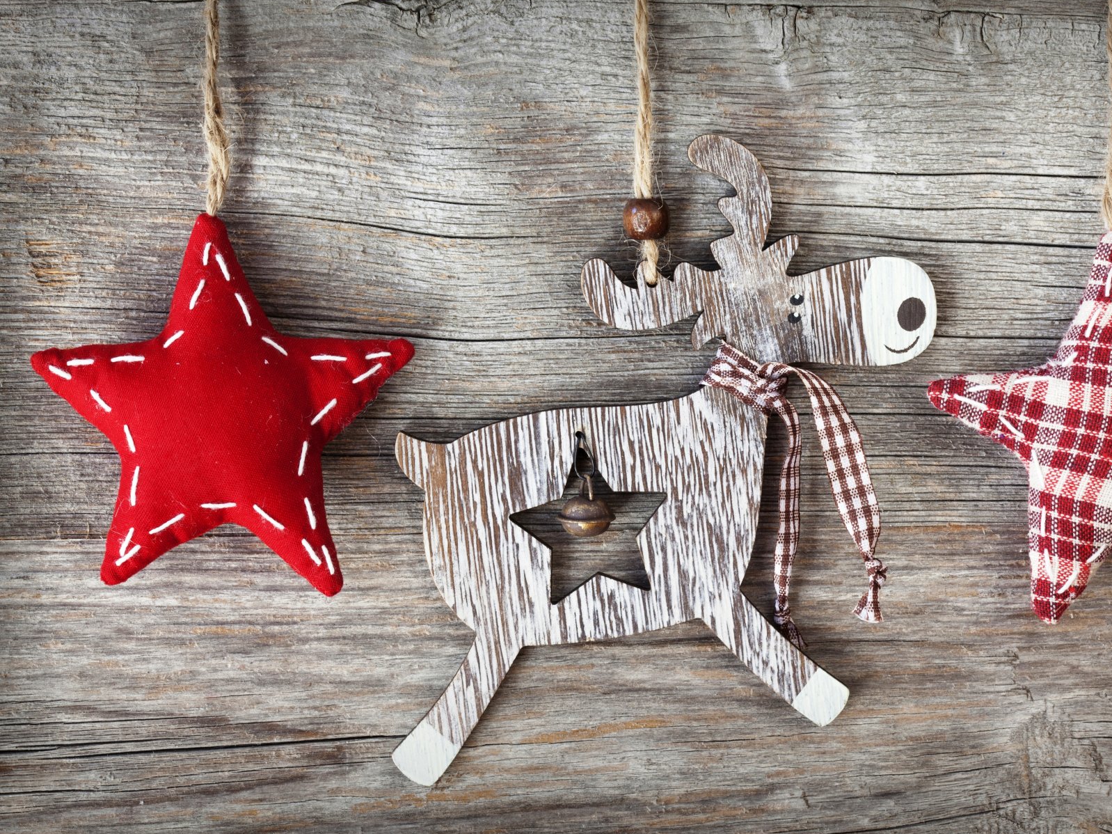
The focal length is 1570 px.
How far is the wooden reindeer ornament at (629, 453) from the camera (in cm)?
37.5
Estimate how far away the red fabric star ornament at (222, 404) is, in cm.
35.3
